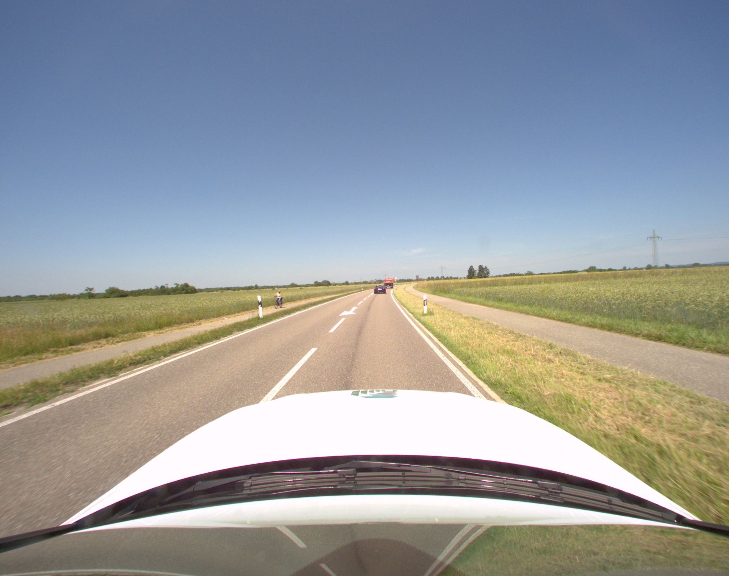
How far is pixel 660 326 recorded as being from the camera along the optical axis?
7770mm

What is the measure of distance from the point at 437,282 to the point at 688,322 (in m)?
53.7

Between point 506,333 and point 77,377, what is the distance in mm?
9419

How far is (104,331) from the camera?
1222 cm

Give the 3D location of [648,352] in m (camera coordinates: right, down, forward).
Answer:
(6.16, 1.38, 6.04)

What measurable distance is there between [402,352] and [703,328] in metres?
8.39

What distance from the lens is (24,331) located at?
9868 millimetres

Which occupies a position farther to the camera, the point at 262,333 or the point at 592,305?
the point at 592,305

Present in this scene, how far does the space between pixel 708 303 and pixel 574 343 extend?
482cm

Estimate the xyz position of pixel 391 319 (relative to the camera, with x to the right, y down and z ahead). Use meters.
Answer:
(1.11, 1.31, 11.87)

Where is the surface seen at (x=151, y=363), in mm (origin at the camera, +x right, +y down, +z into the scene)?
(-4329, 1513, 5904)

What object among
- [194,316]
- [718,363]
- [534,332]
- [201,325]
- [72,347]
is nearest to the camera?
[718,363]

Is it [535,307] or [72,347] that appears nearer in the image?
[72,347]

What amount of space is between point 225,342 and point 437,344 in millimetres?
5631

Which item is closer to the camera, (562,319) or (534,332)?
(534,332)

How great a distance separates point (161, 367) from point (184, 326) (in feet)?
38.7

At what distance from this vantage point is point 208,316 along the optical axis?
19956 mm

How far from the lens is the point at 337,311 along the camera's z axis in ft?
51.6

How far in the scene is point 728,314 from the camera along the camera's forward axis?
728 centimetres

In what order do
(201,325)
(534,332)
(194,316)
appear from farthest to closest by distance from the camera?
(194,316)
(201,325)
(534,332)

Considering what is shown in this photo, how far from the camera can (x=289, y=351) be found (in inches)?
257

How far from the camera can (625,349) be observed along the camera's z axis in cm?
640

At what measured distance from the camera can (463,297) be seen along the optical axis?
24.9 m
